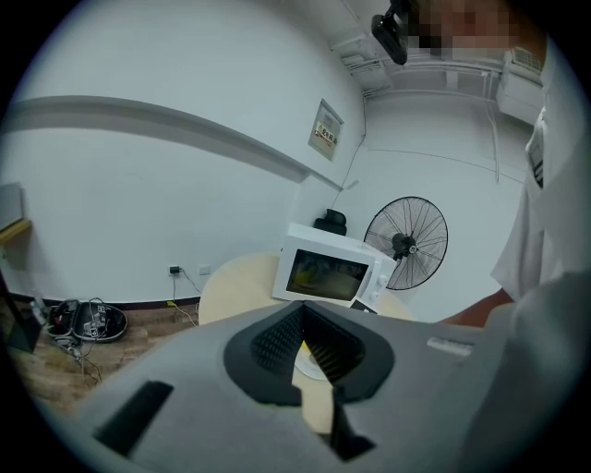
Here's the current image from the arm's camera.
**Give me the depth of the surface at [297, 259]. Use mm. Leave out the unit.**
449

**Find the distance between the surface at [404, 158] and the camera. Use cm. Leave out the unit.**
133.3

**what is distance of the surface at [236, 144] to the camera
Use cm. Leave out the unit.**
91.2

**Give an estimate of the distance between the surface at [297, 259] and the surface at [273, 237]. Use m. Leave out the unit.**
1.058

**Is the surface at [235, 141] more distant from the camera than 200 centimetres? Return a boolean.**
false

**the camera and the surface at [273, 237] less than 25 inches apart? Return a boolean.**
false

